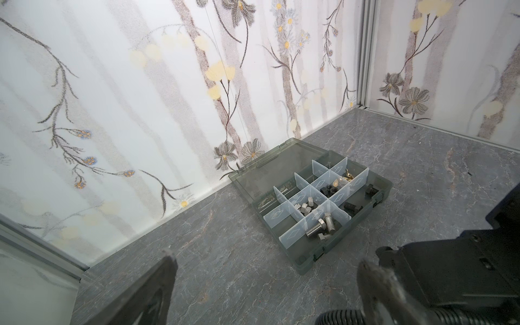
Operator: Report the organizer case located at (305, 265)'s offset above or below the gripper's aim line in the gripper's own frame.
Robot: down 22.9 centimeters
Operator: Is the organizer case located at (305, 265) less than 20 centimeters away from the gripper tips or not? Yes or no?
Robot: no
